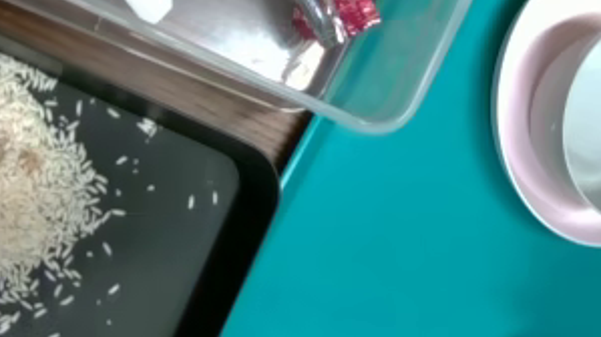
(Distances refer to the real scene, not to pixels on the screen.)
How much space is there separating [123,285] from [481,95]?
0.749ft

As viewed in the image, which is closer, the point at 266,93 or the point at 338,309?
the point at 266,93

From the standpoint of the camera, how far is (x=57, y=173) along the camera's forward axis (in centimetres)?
31.4

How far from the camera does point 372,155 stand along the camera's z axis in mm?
367

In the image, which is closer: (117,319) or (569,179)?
(117,319)

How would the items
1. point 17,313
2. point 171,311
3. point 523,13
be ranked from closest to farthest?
point 17,313, point 171,311, point 523,13

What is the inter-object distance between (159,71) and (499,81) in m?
0.188

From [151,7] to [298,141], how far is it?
0.102m

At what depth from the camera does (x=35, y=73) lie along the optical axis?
306 millimetres

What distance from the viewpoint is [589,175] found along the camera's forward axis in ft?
1.356

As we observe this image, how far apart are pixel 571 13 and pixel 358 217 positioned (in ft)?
0.589

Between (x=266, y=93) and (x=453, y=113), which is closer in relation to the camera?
(x=266, y=93)

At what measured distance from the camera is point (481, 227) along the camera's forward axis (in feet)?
1.299

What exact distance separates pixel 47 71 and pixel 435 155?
21.2 centimetres

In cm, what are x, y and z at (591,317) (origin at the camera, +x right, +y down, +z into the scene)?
(19.9, 10.2, 43.3)

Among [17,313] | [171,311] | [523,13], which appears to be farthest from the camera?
[523,13]

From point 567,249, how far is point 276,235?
0.200 metres

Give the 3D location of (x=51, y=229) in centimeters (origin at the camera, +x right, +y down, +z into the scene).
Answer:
(-11.9, 3.0, 31.6)

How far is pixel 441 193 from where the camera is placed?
1.262 ft

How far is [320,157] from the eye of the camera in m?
0.353

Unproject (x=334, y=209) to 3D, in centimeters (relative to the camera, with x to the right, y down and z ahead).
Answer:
(1.9, 2.3, 36.3)

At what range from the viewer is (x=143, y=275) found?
334 millimetres

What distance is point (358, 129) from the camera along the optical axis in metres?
0.258
